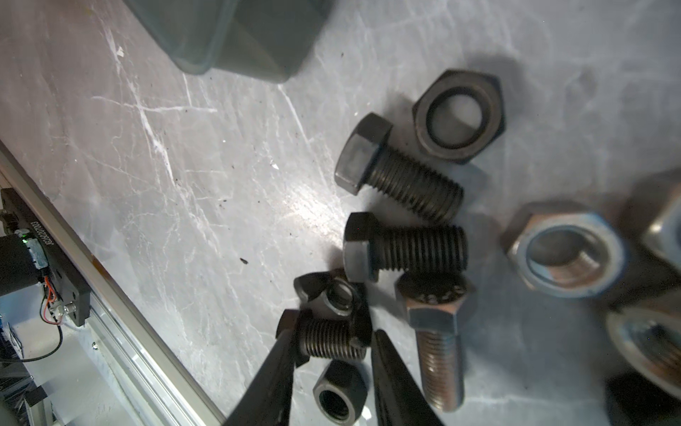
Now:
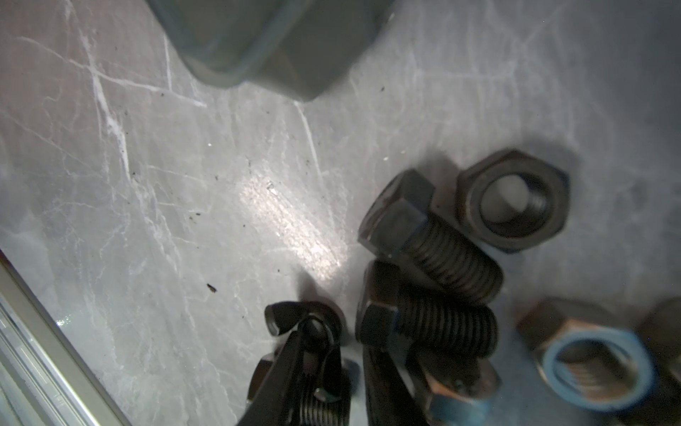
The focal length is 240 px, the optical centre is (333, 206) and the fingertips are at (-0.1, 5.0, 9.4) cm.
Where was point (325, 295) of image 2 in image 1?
[330, 248]
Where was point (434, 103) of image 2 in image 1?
[386, 54]
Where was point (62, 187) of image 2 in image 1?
[132, 203]
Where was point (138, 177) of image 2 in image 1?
[180, 182]
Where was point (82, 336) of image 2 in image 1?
[161, 322]
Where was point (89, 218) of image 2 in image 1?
[153, 223]
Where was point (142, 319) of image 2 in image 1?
[199, 299]
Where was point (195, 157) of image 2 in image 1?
[215, 154]
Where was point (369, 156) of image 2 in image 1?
[342, 115]
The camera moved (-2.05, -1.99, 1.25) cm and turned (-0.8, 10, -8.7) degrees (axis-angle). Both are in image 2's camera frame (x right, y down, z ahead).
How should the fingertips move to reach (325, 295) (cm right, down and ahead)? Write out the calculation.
In image 1: (330, 248)
Lens distortion: small
Without the rotation = (330, 248) rotated by (0.8, -10, 8.7) degrees = (282, 241)
Disparity in y = 241 - 295 = -54 px
Pixels from centre = 241 - 206 = 35 px
Depth = (focal length * move down - pixels from centre * move ahead) / disparity = (240 * (-1.99) - 35 * 1.25) / (-54) = (-477.6 - 43.75) / (-54) = -521.35 / (-54) = 9.7 cm
Right of the camera ~ -0.3 cm
Down from the camera ~ 3.4 cm
Offset = (right, down, depth) - fingertips = (-0.3, 3.4, 9.7) - (-0.1, 5.0, 9.4) = (-0.2, -1.6, 0.3) cm
Between the fingers? maybe
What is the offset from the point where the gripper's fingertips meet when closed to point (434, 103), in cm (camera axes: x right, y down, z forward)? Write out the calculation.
In image 1: (386, 54)
Lens distortion: small
Without the rotation = (386, 54) rotated by (0.8, -10, 8.7) degrees = (366, 60)
Disparity in x = 366 - 434 = -68 px
Pixels from centre = 366 - 333 = 33 px
Depth = (focal length * move right - pixels from centre * move ahead) / disparity = (240 * (-2.05) - 33 * 1.25) / (-68) = (-492 - 41.25) / (-68) = -533.25 / (-68) = 7.8 cm
Right of the camera ~ 3.3 cm
Down from the camera ~ -3.2 cm
Offset = (right, down, depth) - fingertips = (3.3, -3.2, 7.8) - (-0.1, 5.0, 9.4) = (3.4, -8.2, -1.6) cm
Between the fingers? no
